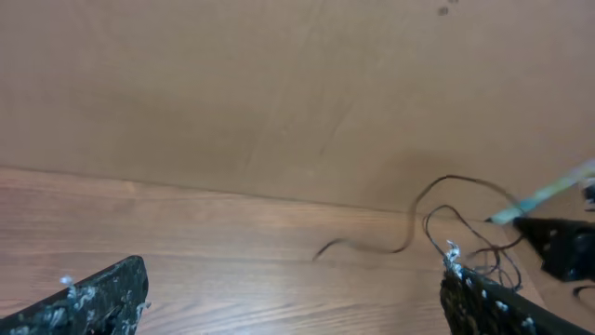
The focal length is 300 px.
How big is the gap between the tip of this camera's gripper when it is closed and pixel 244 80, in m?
0.453

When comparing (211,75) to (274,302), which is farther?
(274,302)

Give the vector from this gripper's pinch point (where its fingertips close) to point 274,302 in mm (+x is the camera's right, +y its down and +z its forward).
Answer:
(-47, 238, 513)

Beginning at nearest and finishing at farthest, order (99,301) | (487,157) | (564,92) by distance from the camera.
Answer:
(99,301) < (564,92) < (487,157)

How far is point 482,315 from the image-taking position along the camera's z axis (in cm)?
7.7

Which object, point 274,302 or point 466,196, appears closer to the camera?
point 274,302

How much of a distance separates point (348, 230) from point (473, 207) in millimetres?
437

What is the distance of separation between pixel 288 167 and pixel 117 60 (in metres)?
0.380

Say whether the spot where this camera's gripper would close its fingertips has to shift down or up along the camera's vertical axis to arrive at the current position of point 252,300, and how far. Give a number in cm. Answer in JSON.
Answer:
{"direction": "down", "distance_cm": 22.8}

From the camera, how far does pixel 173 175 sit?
0.669 metres

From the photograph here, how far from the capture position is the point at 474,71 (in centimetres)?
52.8

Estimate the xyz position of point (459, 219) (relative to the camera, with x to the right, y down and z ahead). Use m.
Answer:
(0.517, 0.164, 0.965)

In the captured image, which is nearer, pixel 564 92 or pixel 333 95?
pixel 333 95

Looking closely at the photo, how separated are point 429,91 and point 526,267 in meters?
0.735

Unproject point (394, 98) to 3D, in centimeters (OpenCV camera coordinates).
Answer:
(17.9, -13.0, 56.1)

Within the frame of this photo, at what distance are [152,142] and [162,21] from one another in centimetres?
25.1

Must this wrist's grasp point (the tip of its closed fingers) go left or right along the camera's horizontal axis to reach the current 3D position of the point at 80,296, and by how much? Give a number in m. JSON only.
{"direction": "left", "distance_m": 0.048}

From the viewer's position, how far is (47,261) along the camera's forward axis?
52.1 centimetres

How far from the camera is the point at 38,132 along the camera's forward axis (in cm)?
54.4

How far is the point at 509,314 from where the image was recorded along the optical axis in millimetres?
66

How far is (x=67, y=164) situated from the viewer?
24.09 inches

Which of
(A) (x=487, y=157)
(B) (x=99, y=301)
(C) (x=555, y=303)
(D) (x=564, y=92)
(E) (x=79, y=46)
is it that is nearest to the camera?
(B) (x=99, y=301)

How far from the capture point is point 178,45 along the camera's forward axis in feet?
1.461

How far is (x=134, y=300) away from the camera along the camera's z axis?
0.088m

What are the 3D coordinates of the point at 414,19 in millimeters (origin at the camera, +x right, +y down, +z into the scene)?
(172, -221, 446)

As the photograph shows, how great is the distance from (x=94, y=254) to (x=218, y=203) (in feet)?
0.846

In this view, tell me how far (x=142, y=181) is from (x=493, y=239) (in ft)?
3.388
